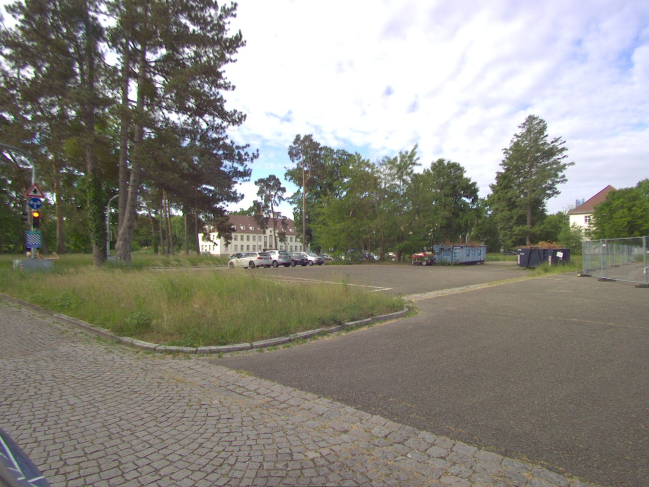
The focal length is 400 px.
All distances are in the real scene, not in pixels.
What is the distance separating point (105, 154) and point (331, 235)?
20814 millimetres

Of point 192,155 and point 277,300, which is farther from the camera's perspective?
point 192,155

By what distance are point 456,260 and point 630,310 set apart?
2502 cm

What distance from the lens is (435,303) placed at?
11432 mm

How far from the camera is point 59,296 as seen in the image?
11.0m

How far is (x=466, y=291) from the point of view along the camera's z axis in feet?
47.9

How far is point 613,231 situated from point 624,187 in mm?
7927

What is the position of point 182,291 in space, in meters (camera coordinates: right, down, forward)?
(-3.53, 1.15, 10.07)

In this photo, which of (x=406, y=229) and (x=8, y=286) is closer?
(x=8, y=286)

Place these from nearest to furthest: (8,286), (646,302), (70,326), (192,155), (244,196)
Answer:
(70,326) → (646,302) → (8,286) → (192,155) → (244,196)

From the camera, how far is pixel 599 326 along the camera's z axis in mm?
7827

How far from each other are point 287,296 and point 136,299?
123 inches

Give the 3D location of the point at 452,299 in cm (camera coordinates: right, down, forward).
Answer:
(393, 166, 1245)

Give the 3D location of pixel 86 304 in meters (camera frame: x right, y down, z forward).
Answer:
(-5.79, 1.44, 9.84)

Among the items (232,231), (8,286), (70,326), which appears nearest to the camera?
(70,326)

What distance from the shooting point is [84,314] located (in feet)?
30.0

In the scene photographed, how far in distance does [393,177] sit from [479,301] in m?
25.1

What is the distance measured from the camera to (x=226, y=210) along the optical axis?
27998 mm

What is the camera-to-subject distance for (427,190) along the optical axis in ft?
119

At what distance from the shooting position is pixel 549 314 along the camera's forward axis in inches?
360

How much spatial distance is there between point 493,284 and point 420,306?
8.87 meters

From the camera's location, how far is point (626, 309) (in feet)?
32.6

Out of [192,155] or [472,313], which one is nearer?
[472,313]
